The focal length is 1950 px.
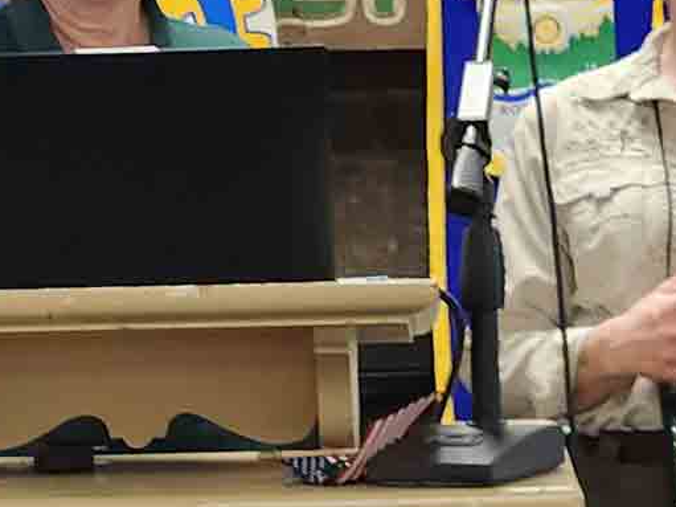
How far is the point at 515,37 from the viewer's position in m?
3.26

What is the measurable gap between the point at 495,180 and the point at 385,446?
1.74 m

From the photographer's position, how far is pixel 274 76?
4.89 ft

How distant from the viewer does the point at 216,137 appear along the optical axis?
4.90ft

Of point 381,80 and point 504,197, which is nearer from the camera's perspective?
point 504,197

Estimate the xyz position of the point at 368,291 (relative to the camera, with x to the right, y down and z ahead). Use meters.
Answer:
(0.02, 0.03, 1.42)

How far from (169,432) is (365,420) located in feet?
5.21

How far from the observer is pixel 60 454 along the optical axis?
5.18 feet

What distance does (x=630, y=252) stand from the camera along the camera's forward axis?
6.84 ft

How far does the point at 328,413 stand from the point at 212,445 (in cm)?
33

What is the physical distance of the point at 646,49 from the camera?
2241mm

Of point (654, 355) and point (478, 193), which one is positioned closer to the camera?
point (478, 193)

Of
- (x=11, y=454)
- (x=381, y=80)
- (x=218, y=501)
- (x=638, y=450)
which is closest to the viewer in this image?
(x=218, y=501)

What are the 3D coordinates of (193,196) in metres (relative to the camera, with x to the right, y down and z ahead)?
(-0.11, -0.04, 1.49)

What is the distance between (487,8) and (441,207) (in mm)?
1607

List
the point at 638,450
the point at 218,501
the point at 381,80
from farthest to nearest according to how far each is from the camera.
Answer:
the point at 381,80 > the point at 638,450 > the point at 218,501

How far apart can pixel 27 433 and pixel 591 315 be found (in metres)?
0.79

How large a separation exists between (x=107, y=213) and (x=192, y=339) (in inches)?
4.6

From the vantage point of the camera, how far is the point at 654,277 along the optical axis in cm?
209

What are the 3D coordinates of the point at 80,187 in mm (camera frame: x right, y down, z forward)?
(-198, -51, 1500)

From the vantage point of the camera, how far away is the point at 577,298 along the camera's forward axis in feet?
6.98

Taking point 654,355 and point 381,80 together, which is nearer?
point 654,355

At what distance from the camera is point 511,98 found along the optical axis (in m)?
3.29
